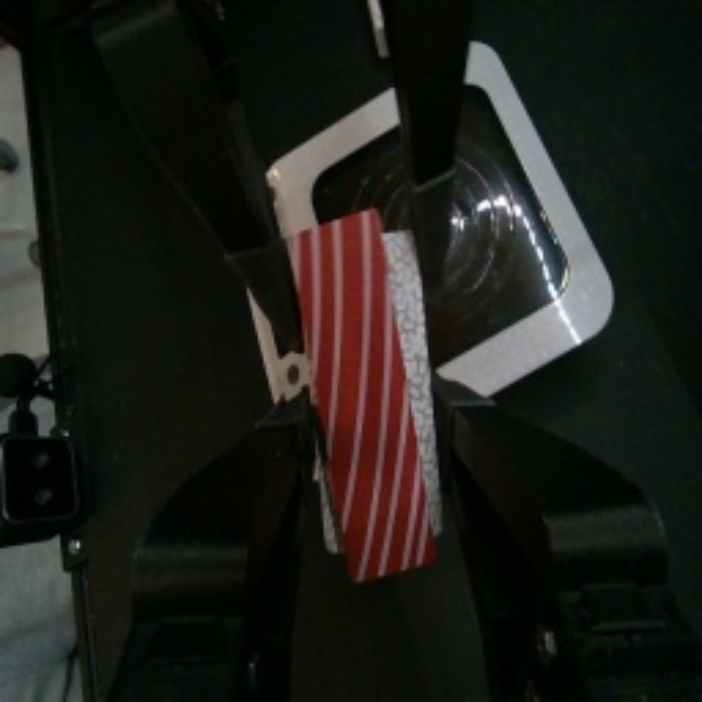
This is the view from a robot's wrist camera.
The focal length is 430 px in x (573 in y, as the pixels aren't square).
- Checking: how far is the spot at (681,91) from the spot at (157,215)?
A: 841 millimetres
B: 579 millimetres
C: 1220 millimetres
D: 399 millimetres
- D
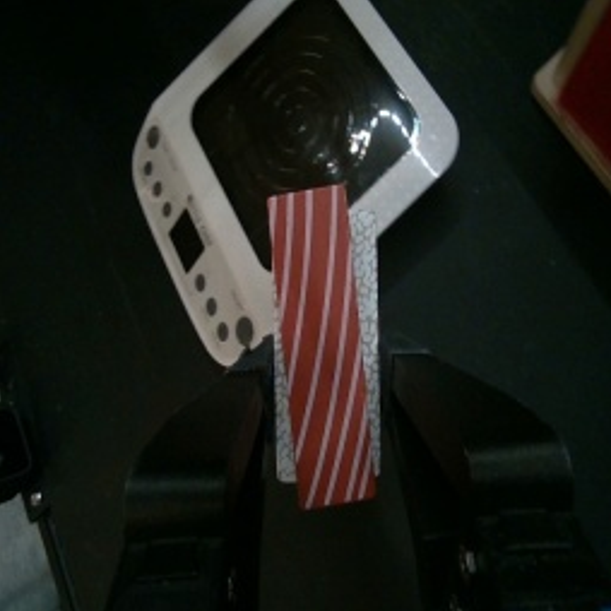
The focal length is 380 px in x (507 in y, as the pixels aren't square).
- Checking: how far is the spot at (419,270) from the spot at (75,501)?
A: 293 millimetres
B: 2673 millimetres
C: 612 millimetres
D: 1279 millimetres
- A
